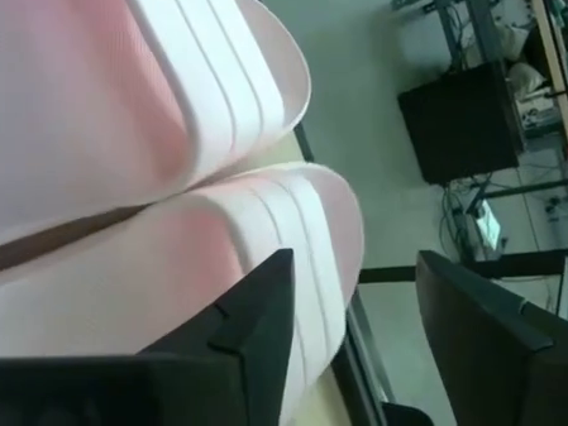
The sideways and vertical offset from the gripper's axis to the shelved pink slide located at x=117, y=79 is 9.0 cm to the left and 4.2 cm up.
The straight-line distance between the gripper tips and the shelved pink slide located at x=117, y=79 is 11.9 cm.
